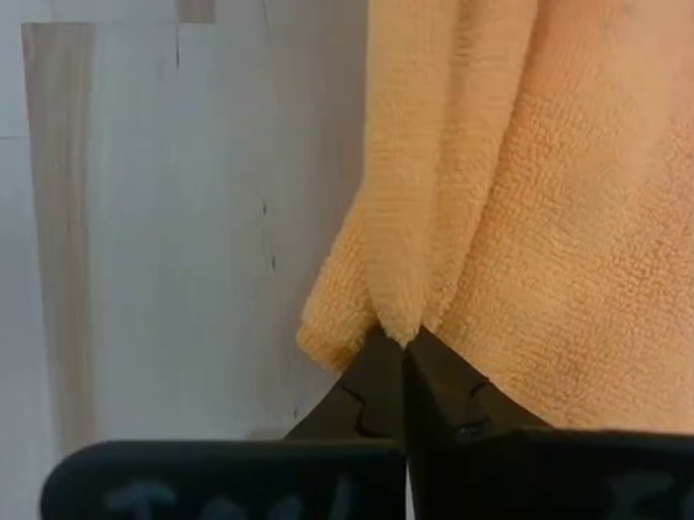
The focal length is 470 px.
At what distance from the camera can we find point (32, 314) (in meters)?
0.109

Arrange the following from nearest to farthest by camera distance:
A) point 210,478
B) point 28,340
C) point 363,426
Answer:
1. point 210,478
2. point 363,426
3. point 28,340

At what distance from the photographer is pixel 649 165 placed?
12.5 cm

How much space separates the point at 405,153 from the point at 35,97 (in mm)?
87

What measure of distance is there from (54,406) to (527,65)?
0.471ft

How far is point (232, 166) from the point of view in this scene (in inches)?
4.52

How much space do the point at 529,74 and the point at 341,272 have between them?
71 mm

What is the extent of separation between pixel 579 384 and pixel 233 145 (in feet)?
0.359

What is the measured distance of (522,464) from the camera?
1.79 inches

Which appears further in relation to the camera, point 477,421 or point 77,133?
point 77,133

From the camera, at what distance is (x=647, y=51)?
0.399 feet

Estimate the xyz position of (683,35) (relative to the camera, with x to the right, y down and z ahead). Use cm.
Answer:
(8.8, -5.9, 12.3)

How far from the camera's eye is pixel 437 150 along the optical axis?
115mm

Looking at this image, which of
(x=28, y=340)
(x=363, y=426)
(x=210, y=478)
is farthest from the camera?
(x=28, y=340)

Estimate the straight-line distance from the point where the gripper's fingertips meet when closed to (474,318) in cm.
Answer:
2.6

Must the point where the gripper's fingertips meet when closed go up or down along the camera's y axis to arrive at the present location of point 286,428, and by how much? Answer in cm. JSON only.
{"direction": "down", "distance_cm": 2.3}

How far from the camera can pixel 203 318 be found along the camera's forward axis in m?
0.114

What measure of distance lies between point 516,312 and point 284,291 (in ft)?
0.196

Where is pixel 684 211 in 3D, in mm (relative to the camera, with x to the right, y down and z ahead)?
(92, -13, 127)

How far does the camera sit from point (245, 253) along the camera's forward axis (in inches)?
4.54

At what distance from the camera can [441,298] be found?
0.384 feet

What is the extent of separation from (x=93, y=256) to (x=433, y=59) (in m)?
0.094

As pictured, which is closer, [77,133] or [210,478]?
[210,478]

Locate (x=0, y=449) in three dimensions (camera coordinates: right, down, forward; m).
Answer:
(-0.081, 0.044, 0.108)

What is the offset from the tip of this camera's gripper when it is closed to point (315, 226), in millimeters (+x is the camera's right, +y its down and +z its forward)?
(-18, -27, 9)

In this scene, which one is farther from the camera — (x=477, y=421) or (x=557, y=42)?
(x=557, y=42)

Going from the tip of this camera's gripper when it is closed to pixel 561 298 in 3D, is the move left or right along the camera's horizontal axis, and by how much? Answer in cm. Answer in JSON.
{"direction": "right", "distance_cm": 4.6}
